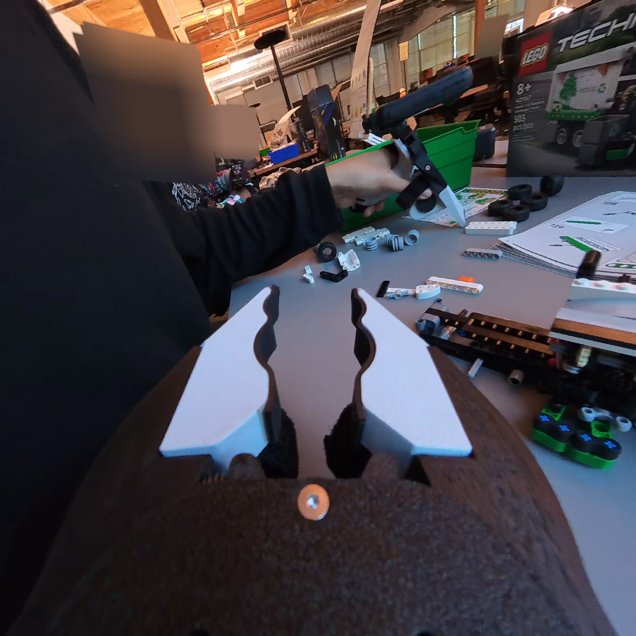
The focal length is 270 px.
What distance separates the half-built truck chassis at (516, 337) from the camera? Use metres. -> 0.183 metres
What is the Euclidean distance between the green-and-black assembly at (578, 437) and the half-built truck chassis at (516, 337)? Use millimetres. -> 71 millimetres
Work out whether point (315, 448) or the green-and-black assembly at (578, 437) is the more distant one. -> point (315, 448)
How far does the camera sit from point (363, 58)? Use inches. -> 37.9 inches
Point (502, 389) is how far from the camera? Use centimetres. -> 18.0 centimetres
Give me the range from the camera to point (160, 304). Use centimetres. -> 22.1 centimetres
